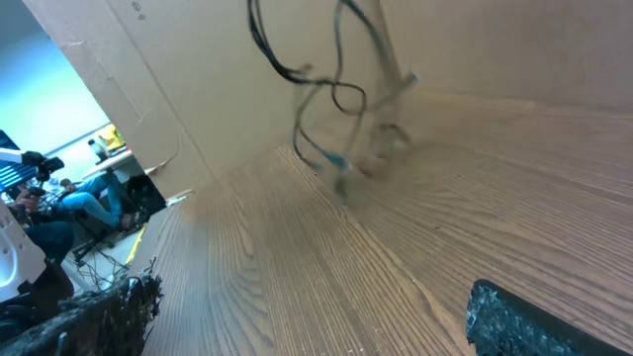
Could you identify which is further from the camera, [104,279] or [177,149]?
[104,279]

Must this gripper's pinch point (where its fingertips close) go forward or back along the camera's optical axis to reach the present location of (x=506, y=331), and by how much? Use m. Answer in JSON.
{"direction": "back", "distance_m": 0.018}

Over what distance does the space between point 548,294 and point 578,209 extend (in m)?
0.114

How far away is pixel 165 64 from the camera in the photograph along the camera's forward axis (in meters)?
0.803

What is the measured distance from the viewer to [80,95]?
11.061 ft

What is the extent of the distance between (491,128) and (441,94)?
10.05 inches

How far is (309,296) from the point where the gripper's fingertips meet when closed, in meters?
0.303

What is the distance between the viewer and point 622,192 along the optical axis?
31.9 centimetres

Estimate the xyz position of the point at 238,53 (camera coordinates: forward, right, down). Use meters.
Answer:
(0.850, -0.200, -0.327)

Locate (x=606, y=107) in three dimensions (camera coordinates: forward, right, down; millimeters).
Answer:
(447, 412, -98)

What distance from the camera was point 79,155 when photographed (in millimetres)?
3522

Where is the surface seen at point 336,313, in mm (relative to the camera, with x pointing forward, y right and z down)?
(341, 24, 146)

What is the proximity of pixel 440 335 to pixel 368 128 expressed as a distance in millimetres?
554

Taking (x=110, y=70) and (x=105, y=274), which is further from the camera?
(x=105, y=274)

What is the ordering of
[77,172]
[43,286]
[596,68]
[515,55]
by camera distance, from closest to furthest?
[43,286] < [596,68] < [515,55] < [77,172]

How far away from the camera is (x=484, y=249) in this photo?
0.330 metres

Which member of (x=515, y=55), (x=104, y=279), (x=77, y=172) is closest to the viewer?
(x=515, y=55)

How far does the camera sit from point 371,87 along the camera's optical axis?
99.7 cm

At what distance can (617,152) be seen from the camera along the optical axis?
0.367 meters

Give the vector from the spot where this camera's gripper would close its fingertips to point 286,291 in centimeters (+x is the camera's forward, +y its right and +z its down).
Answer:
(30.9, -3.5, 10.9)

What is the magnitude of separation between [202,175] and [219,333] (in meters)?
0.594

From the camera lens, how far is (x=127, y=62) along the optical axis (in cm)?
77.4

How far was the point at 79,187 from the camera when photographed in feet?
11.306

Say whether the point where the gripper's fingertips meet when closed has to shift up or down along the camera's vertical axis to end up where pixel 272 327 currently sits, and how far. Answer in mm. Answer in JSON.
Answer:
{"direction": "down", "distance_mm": 136}

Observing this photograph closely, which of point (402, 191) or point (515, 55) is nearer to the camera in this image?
point (402, 191)

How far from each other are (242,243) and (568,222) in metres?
0.446

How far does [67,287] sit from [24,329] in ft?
0.171
